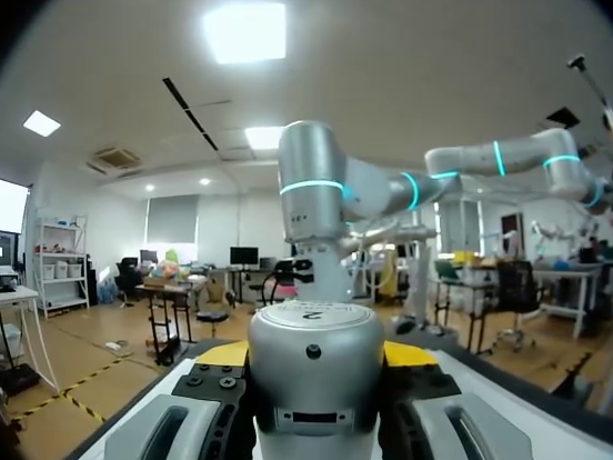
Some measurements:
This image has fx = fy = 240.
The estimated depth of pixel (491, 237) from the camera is 151.8 in.
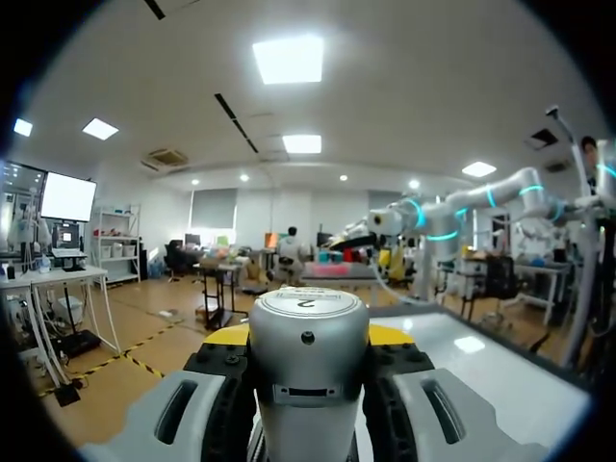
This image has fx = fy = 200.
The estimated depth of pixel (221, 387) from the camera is 2.0 in.
